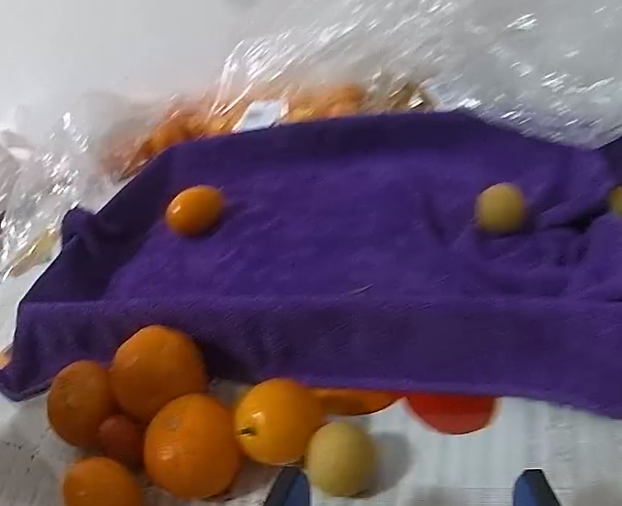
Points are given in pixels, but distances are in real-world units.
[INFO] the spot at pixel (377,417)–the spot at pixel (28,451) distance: 0.19m
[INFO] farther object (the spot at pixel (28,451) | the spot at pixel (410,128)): the spot at pixel (410,128)
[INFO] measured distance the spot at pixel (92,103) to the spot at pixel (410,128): 0.33m
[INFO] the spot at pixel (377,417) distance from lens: 0.18m
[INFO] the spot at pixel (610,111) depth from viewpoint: 0.25m
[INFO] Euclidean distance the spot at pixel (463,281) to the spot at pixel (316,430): 0.10m
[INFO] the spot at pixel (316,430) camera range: 0.16m
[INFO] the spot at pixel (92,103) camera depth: 0.45m
